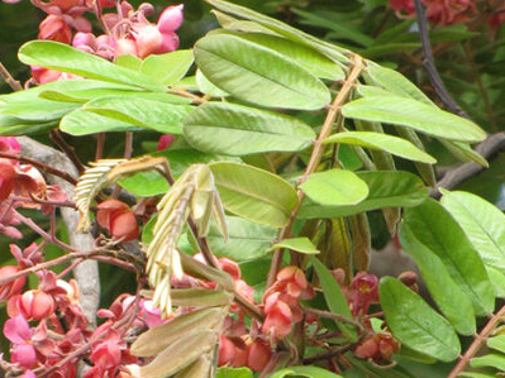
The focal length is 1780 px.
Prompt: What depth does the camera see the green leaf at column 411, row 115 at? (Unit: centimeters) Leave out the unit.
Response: 62

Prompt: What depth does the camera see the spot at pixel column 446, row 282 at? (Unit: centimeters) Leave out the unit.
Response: 66

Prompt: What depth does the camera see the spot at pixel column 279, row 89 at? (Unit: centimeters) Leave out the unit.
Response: 62

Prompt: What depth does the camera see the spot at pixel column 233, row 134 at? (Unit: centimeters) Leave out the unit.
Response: 61

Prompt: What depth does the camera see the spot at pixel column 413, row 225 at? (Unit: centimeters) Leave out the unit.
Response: 66

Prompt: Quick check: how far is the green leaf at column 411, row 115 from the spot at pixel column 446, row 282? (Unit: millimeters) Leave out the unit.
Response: 73

